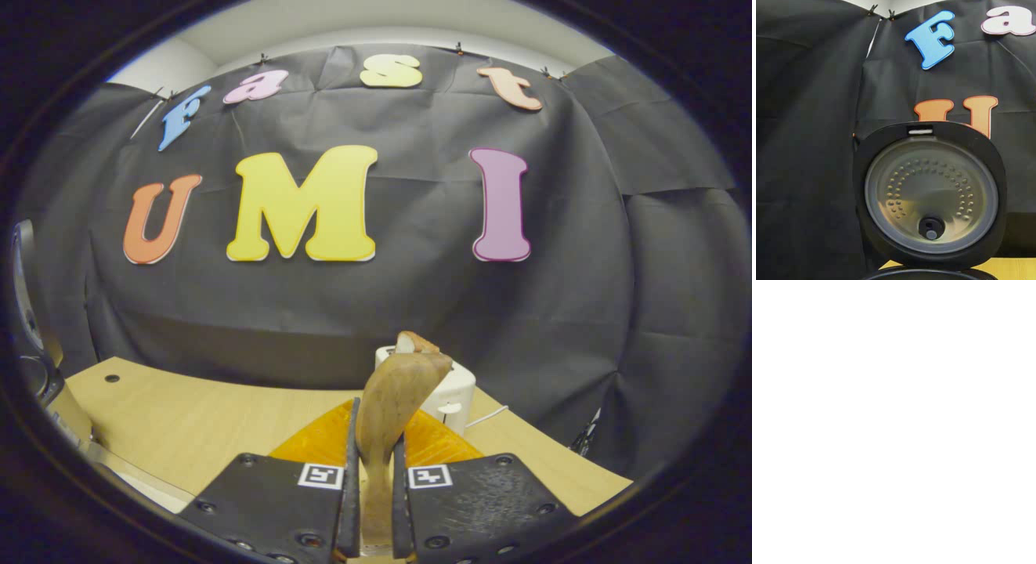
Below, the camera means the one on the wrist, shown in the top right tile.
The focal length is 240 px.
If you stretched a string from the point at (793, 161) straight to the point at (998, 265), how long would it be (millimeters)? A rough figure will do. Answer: 808
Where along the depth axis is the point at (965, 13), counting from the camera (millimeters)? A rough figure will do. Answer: 906
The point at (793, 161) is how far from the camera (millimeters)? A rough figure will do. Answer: 832
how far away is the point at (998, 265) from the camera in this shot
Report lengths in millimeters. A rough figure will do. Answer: 550
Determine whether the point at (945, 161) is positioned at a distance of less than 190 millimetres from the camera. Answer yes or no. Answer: No.
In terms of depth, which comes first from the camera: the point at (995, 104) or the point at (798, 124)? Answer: point at (995, 104)
